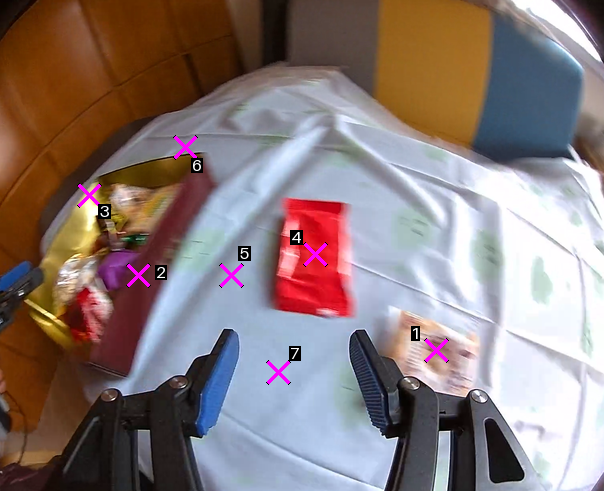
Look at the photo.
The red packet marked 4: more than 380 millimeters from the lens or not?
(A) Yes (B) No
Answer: B
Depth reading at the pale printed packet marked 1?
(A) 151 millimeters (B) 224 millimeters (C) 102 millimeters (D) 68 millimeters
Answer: A
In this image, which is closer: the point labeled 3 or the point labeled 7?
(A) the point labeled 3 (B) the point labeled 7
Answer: B
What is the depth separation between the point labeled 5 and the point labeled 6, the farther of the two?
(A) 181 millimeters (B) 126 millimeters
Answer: A
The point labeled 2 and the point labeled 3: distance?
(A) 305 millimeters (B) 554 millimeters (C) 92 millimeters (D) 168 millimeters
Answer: A
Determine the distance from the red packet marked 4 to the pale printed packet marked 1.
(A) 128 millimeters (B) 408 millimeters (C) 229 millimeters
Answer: A
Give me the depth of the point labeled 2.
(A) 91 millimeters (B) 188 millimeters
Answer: B
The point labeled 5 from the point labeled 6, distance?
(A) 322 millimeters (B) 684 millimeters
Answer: A
